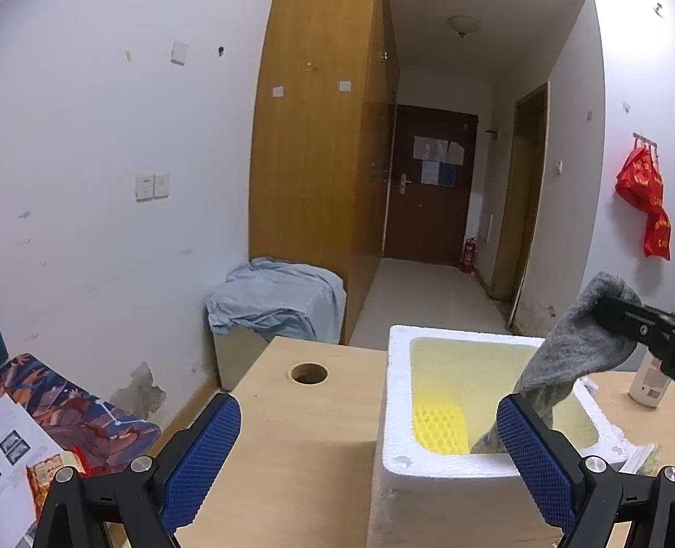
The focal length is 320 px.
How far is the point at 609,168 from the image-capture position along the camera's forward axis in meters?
1.141

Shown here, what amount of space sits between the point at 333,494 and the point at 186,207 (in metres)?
1.211

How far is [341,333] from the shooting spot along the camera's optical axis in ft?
6.006

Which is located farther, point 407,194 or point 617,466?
point 407,194

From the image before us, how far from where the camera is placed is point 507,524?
146mm

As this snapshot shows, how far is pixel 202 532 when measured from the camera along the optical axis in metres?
0.214

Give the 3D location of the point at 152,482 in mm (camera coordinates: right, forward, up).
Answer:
(-49, 59, -51)

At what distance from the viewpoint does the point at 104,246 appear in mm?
796

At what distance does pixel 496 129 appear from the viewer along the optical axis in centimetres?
317.1

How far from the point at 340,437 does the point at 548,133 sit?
2460 mm

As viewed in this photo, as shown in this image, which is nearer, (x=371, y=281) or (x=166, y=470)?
(x=166, y=470)

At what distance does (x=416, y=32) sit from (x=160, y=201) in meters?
2.818

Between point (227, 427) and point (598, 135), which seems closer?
point (227, 427)

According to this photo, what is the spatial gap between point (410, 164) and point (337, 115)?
2.591 meters

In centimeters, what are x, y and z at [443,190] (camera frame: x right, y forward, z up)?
(133.1, 384.0, 109.5)

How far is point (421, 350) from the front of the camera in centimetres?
29.6

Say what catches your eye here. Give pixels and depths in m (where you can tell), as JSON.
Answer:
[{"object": "counter", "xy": [282, 489], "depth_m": 0.281}, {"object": "white foam box", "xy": [448, 508], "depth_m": 0.145}, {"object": "yellow foam net", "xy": [441, 428]}]

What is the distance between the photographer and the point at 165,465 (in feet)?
0.213
